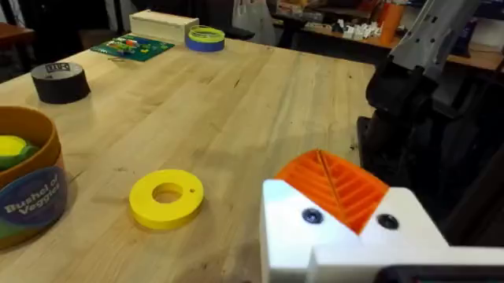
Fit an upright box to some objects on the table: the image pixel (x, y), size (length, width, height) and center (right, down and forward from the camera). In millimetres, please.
1. yellow ring: [150, 213], [84, 84, 16], [-105, 72, 354] mm

